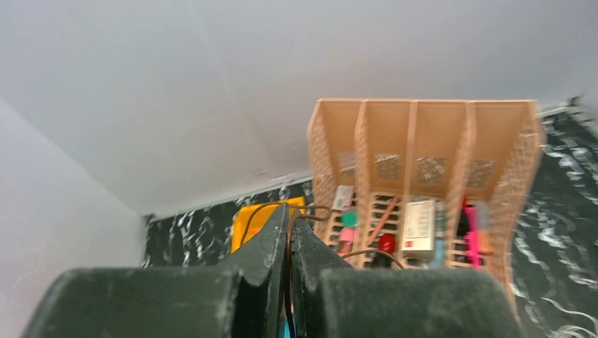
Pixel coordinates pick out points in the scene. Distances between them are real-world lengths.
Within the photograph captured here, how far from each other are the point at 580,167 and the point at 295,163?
621mm

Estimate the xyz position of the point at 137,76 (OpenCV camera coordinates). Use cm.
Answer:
(-28.6, -17.6, 55.7)

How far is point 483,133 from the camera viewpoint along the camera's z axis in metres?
0.497

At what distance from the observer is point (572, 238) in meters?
0.556

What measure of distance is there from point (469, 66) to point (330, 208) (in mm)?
426

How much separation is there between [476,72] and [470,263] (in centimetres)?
40.3

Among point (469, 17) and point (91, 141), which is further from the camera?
point (91, 141)

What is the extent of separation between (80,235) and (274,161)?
451mm

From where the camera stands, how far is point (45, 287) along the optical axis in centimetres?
53.0

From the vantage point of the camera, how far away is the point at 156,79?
56.7 centimetres

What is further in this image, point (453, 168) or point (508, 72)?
point (508, 72)

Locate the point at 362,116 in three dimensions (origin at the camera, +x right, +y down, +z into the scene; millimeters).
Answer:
(114, -91, 502)

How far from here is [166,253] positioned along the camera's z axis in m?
0.747

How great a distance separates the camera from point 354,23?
544 mm

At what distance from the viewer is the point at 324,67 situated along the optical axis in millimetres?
602

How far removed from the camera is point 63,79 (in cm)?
53.8

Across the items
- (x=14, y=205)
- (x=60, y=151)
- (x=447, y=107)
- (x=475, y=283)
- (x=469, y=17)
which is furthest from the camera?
(x=60, y=151)
